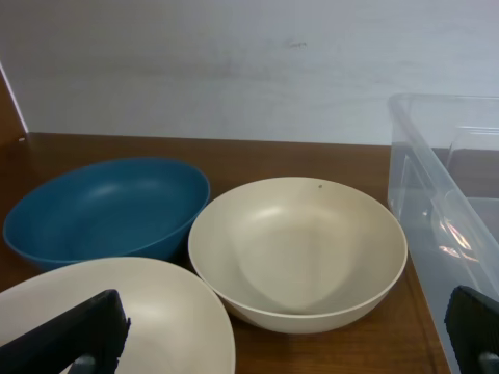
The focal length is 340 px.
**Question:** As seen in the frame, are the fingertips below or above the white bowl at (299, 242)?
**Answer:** below

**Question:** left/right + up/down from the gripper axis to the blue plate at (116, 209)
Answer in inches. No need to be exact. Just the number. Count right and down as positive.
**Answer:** -9, 6

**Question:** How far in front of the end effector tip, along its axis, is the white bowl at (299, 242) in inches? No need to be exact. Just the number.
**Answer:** 9

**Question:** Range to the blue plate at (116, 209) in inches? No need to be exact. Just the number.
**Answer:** 17

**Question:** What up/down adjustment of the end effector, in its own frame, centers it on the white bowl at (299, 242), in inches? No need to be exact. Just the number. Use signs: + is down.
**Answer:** 6

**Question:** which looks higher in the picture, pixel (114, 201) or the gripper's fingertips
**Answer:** pixel (114, 201)

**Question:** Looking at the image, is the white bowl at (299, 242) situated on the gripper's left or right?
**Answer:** right

